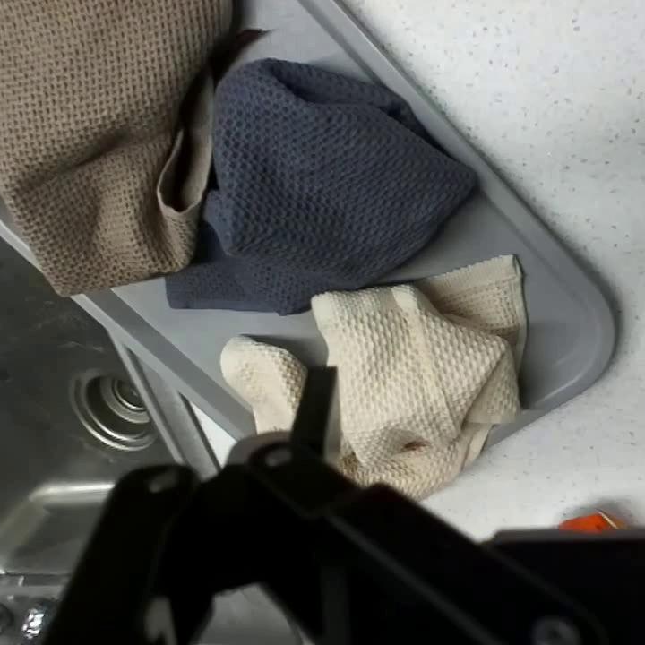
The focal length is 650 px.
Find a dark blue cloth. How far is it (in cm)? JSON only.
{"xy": [337, 193], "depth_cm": 36.7}
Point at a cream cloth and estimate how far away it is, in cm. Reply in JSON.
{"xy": [425, 339], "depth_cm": 40.3}
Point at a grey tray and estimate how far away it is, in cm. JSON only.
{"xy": [177, 339], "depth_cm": 51.8}
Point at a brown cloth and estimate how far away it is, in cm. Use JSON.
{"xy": [82, 144], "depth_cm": 38.1}
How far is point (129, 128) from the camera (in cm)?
38.3
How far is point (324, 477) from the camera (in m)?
0.105
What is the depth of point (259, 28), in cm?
39.0
